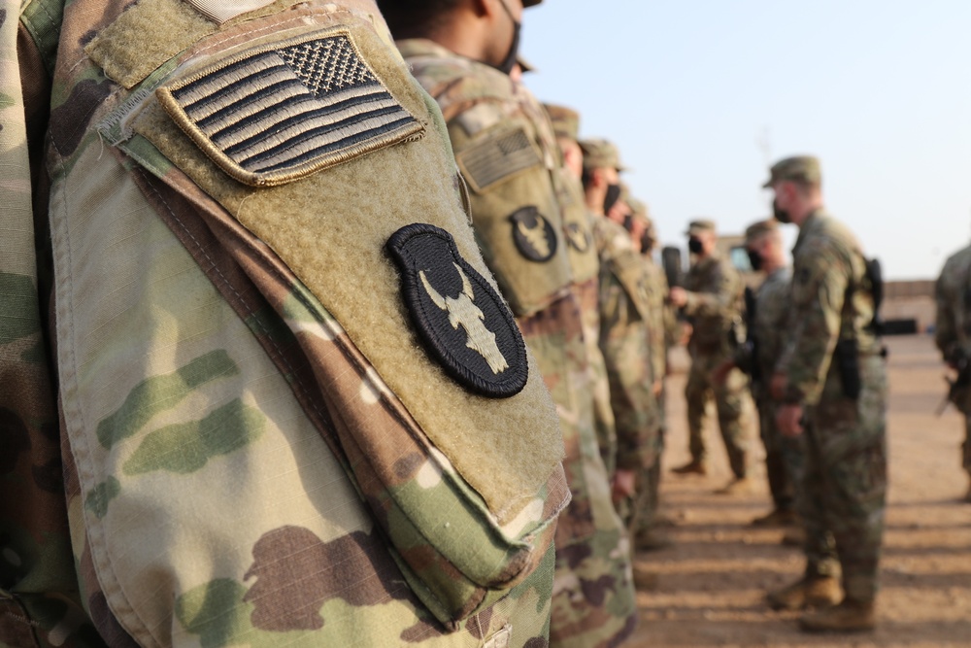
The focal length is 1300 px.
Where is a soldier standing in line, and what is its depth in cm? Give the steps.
Position in the image: (831, 405)
Endpoints: (816, 160), (847, 630)
Span in the image = √((847 - 816)² + (630 - 160)²) = 471 px
Real span ≈ 173.3 cm
Distance from the camera = focal length × real span / span in the image = 1300 × 173.3 / 471 = 478.3 cm
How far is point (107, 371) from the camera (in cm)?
220.8
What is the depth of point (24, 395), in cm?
226.4
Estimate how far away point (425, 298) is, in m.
2.230
